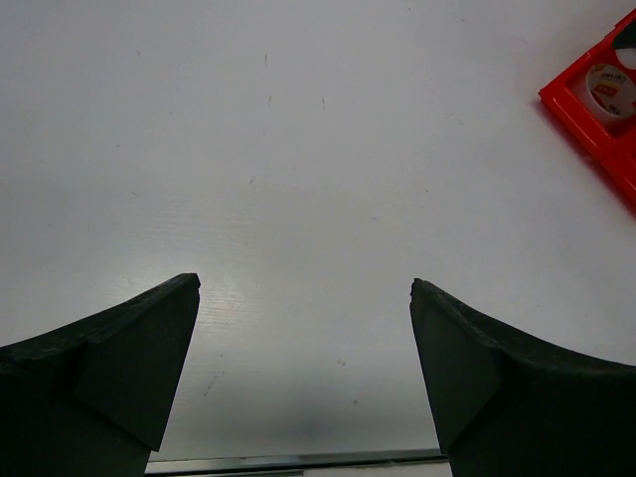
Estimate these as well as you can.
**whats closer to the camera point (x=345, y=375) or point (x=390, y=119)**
Point (x=345, y=375)

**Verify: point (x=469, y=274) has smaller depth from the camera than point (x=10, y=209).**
No

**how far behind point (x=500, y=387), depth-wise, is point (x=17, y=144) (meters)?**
0.304 m

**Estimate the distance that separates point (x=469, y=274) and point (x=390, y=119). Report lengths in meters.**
0.208 m

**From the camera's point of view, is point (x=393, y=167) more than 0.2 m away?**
Yes

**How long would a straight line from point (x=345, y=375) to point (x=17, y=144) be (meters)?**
0.396 m

